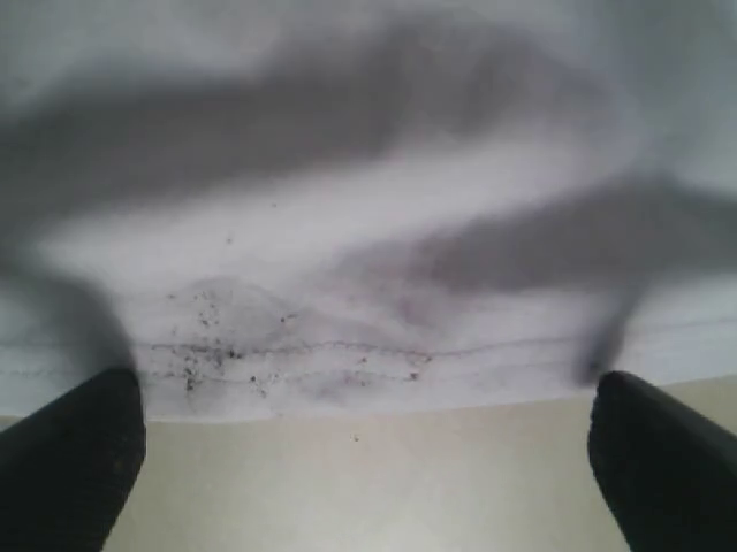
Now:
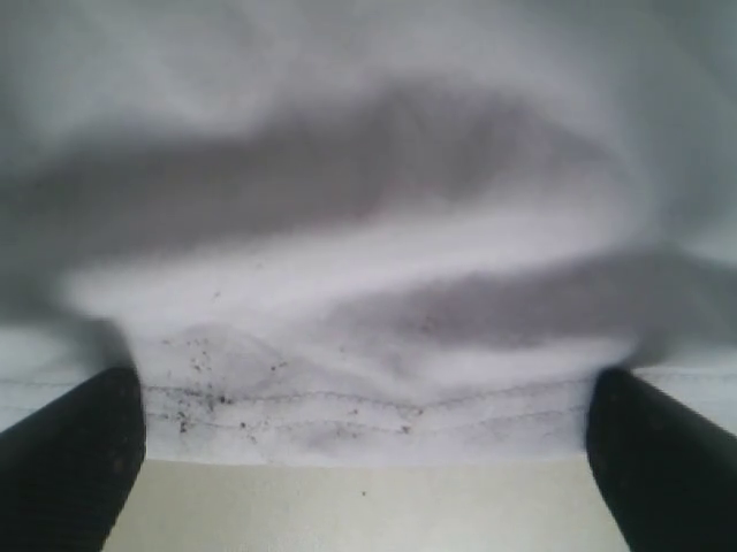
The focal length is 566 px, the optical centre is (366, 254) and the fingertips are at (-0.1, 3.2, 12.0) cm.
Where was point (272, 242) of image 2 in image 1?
[278, 187]
